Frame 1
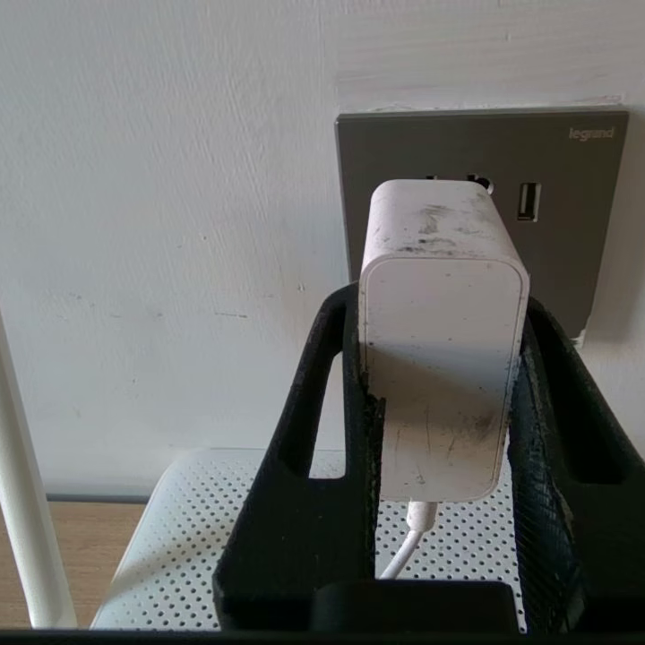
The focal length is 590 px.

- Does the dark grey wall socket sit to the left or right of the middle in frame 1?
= right
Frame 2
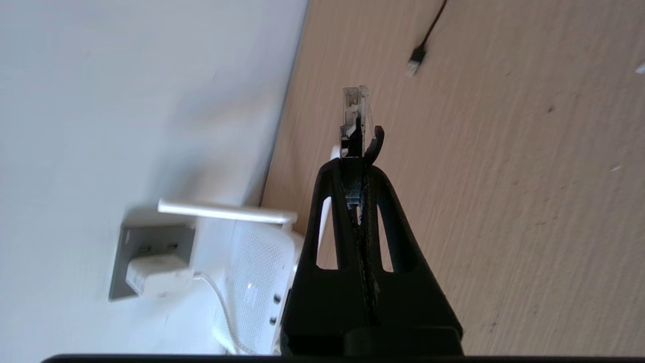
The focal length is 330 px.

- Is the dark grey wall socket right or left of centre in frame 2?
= left
